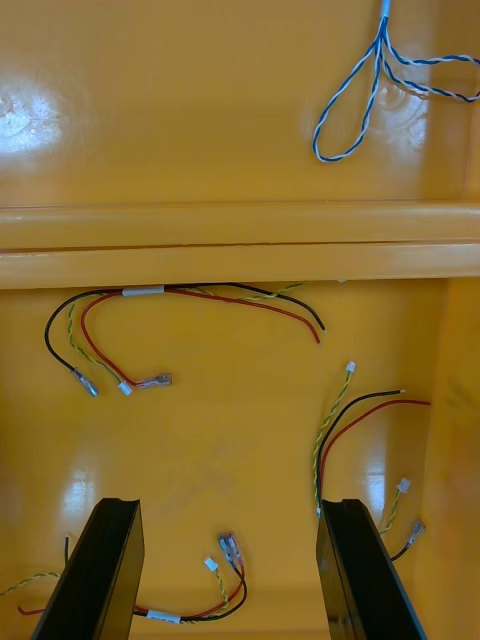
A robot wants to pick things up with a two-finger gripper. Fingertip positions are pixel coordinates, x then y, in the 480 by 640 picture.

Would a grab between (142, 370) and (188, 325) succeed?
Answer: No

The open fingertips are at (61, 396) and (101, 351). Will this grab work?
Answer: Yes

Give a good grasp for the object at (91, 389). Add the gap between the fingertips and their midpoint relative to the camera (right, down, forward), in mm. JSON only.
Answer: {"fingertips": [[69, 390], [100, 363]], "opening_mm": 27, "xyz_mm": [-89, 35, 240]}

